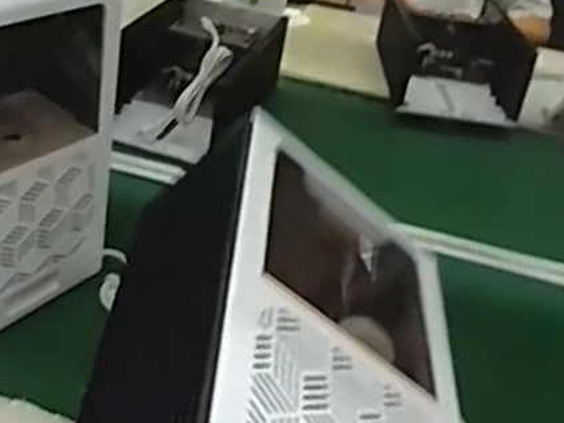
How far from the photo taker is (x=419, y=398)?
51.8 centimetres

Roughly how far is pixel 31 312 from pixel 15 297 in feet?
0.12

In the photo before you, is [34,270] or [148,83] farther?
[148,83]

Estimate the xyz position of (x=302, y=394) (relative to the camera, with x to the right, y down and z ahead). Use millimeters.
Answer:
(10, 98, 431)

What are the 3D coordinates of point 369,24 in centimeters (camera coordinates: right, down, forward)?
(18.6, -39.9, 161.3)

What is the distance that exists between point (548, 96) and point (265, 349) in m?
1.14

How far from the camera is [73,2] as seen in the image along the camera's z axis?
0.65m

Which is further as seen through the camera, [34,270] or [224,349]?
[34,270]

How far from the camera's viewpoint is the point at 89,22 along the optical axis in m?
0.67

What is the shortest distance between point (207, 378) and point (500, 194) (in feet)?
3.46

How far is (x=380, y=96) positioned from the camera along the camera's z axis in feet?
4.54

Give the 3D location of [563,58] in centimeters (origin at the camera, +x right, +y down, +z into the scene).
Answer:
(56.0, -31.1, 156.4)

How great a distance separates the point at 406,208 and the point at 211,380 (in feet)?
3.34

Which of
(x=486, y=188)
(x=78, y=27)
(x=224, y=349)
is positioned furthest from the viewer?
(x=486, y=188)

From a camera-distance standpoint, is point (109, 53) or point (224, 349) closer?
point (224, 349)

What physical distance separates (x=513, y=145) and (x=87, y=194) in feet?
2.68

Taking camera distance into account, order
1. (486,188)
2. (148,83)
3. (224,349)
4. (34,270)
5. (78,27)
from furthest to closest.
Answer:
(486,188) > (148,83) > (34,270) > (78,27) > (224,349)

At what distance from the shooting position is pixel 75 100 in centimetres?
72.1

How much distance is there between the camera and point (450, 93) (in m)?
1.39

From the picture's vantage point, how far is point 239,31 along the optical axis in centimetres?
127.1

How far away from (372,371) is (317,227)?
0.13 m

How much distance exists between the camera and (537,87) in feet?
4.69

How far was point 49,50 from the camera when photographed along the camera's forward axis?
0.67 m
